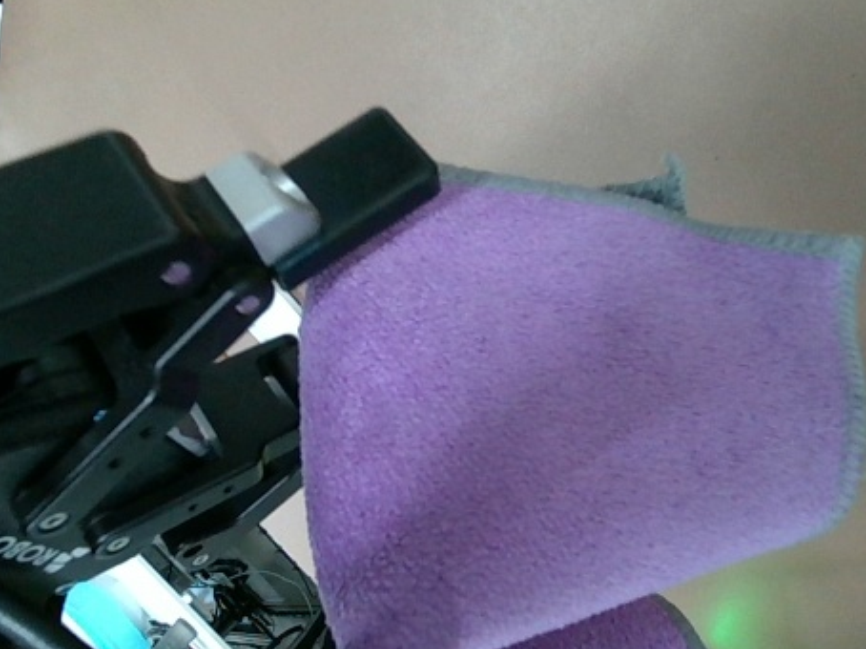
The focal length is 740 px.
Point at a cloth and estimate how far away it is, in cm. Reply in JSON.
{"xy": [567, 447], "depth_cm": 13.7}
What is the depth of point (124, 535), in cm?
19.7
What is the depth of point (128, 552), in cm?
20.0
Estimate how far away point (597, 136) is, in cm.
47.0
